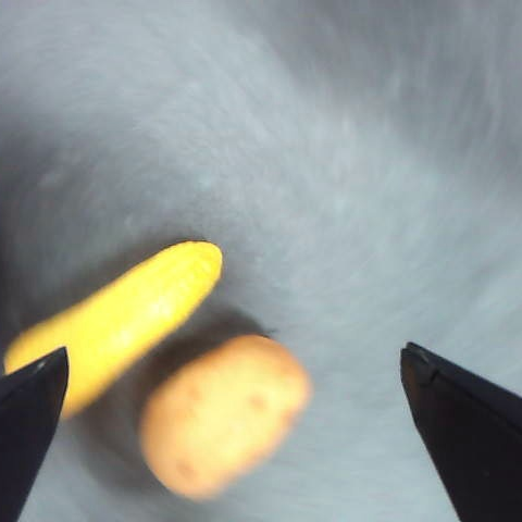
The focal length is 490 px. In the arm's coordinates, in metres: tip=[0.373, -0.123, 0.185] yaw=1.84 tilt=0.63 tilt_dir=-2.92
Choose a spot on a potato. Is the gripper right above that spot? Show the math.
Potato: at (223, 413)
Going straight down, the gripper lands at: (229, 378)
Error right in the image ≈ -0.004 m
Error up in the image ≈ -0.017 m
Image right, in the arm's axes = (cos(yaw), sin(yaw)) = (cos(1.84), sin(1.84)) = (-0.266, 0.964)
Image up, in the arm's axes = (-sin(yaw), cos(yaw)) = (-0.964, -0.266)
Move = error right × image right + error up × image up = -0.004 × (-0.266, 0.964) + (-0.017) × (-0.964, -0.266) = (0.017, 0.001) m
Goal = tip + move = (0.373, -0.123) + (0.017, 0.001) = (0.390, -0.122) m
Distance to move = √(0.017² + 0.001²) = 0.017 m
Lined up (within 0.02 m)? 0.017 < 0.02, so yes
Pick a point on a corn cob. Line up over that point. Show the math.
Corn cob: at (125, 315)
Going straight down, the gripper lands at: (229, 378)
Error right in the image ≈ -0.056 m
Error up in the image ≈ 0.033 m
Image right, in the arm's axes = (cos(yaw), sin(yaw)) = (cos(1.84), sin(1.84)) = (-0.266, 0.964)
Image up, in the arm's axes = (-sin(yaw), cos(yaw)) = (-0.964, -0.266)
Move = error right × image right + error up × image up = -0.056 × (-0.266, 0.964) + 0.033 × (-0.964, -0.266) = (-0.017, -0.063) m
Goal = tip + move = (0.373, -0.123) + (-0.017, -0.063) = (0.356, -0.186) m
Distance to move = √((-0.017)² + (-0.063)²) = 0.065 m
Lined up to begin with (within 0.02 m)? 0.065 ≥ 0.02, so no
